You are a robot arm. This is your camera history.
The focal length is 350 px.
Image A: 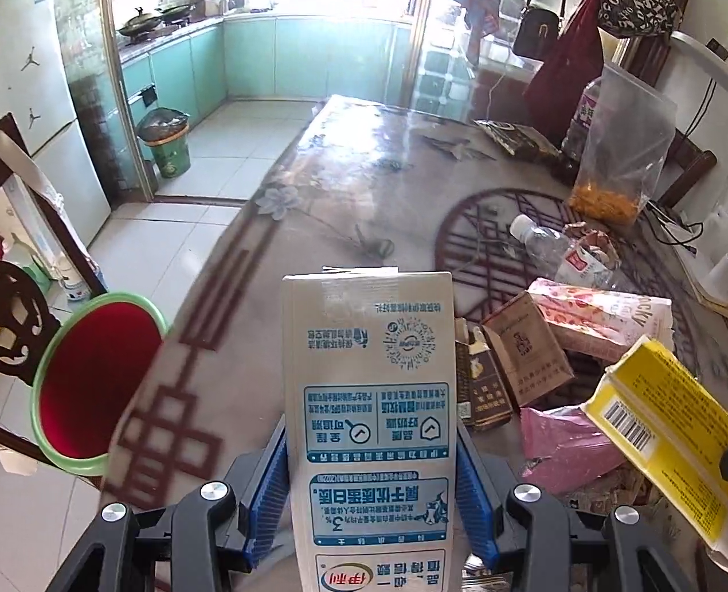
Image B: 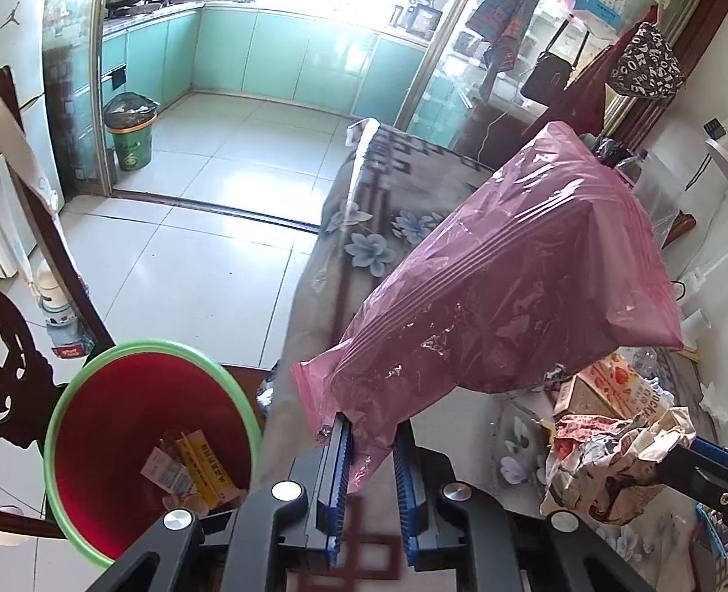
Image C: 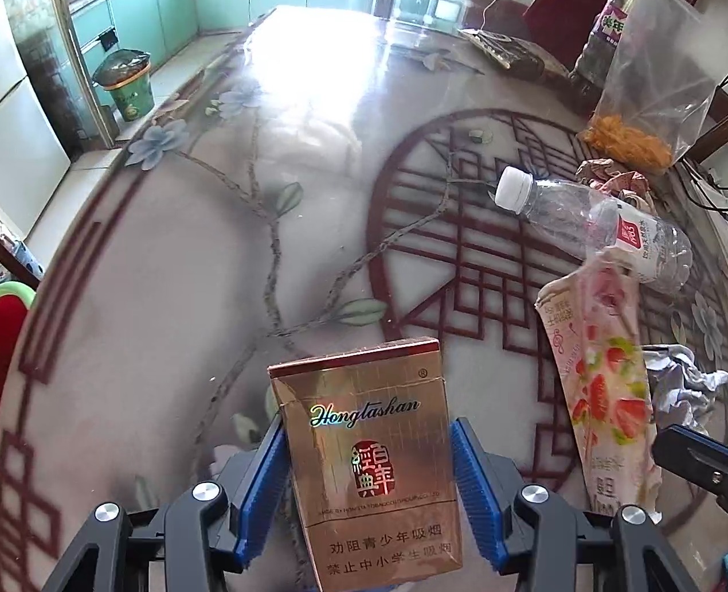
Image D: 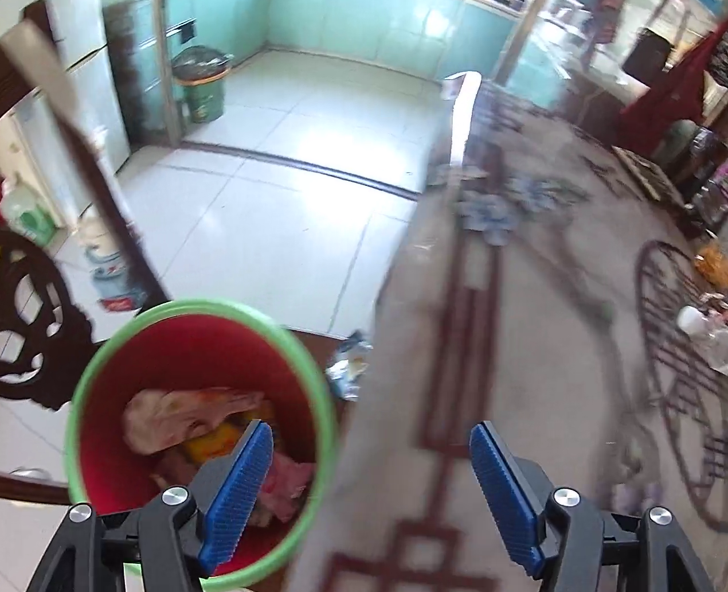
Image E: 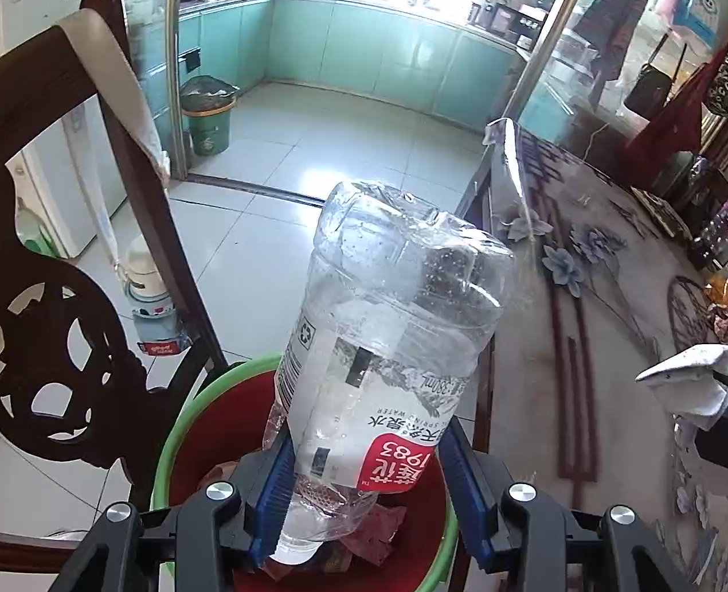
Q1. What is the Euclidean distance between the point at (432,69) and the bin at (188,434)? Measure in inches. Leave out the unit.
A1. 98

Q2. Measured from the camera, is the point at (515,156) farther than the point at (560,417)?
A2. Yep

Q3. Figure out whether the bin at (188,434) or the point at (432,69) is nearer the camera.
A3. bin at (188,434)

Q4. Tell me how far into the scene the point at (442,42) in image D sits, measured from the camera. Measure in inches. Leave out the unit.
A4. 73

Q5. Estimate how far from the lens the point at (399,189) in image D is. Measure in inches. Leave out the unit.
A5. 56

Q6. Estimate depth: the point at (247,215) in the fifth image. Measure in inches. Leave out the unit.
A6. 52

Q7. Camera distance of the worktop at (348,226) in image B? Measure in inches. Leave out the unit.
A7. 16

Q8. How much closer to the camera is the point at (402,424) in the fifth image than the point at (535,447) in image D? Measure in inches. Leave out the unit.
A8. 4

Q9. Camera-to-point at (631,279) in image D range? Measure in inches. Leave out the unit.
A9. 12

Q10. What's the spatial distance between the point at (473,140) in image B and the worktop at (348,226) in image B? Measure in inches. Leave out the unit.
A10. 37

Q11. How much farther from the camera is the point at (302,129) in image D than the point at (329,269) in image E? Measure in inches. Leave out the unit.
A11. 58

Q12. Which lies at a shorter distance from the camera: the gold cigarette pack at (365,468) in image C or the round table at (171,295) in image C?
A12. gold cigarette pack

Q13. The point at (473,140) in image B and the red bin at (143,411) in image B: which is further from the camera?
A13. point at (473,140) in image B

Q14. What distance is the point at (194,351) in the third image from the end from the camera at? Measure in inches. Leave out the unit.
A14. 7

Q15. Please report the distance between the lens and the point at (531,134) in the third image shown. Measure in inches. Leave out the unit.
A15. 12

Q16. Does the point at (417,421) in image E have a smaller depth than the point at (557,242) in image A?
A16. Yep

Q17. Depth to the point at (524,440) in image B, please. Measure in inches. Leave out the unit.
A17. 12

